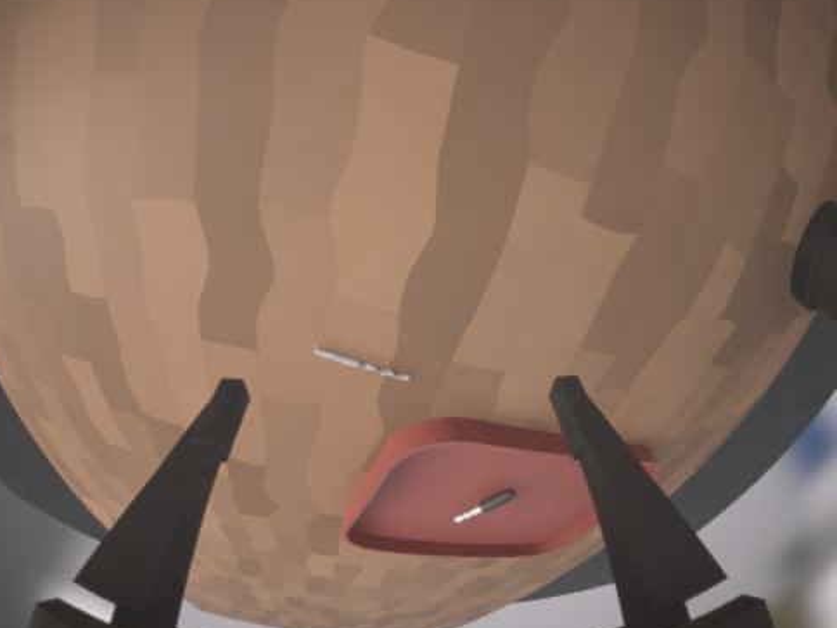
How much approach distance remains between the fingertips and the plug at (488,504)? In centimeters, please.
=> Close to 4.8cm.
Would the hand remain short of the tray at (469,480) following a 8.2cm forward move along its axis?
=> nope
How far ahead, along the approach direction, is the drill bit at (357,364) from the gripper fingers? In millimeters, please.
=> About 54mm.
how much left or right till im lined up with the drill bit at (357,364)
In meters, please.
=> From here, 0.021m to the left.
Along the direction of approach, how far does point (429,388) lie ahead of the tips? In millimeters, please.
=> Roughly 58mm.
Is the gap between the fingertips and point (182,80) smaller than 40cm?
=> yep
